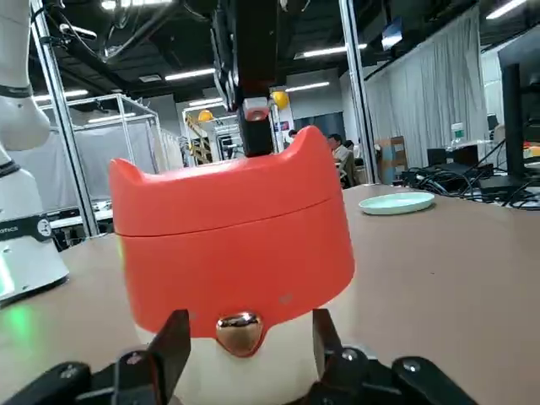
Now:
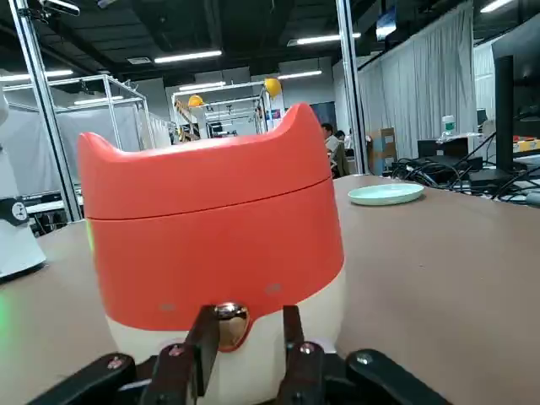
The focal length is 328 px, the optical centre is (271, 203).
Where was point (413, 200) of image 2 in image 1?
[424, 208]
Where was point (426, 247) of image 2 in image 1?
[437, 255]
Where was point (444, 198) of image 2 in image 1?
[455, 206]
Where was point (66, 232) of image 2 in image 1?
[86, 247]
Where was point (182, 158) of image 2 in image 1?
[208, 178]
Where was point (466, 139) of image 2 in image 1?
[475, 146]
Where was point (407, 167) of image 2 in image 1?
[418, 176]
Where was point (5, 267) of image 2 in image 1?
[30, 280]
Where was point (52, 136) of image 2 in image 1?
[71, 154]
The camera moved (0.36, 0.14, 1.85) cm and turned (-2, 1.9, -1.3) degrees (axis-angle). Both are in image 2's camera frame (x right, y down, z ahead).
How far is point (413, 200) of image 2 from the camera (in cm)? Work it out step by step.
Same point in image 1: (424, 208)
Lens distortion: small
Corrected for the turn = (424, 208) rotated by (2, -1.9, 1.3) degrees = (411, 200)
Parallax in x = 411 - 413 = -2 px, too small to triangulate
Estimated depth: about 77.0 cm
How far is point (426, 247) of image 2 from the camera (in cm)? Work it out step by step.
Same point in image 1: (437, 255)
Lens distortion: small
Corrected for the turn = (437, 255) rotated by (2, -1.9, 1.3) degrees = (422, 246)
Parallax in x = 422 - 426 = -4 px, too small to triangulate
Estimated depth: about 46.4 cm
